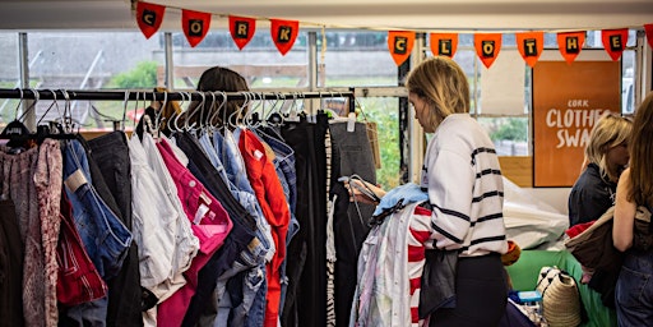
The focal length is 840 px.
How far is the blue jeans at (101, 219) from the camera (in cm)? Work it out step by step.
Edge pixels: (62, 150), (122, 262)
True size ≈ 34.0 cm
Apparent size = √((122 - 62)² + (262 - 150)²) = 127 px
Depth = focal length · true size / apparent size = 840 · 34.0 / 127 = 224.9 cm
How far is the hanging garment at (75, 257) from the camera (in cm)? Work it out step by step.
Edge pixels: (61, 192), (106, 294)
True size ≈ 29.5 cm
Apparent size = √((106 - 61)² + (294 - 192)²) = 111 px
Depth = focal length · true size / apparent size = 840 · 29.5 / 111 = 223.2 cm
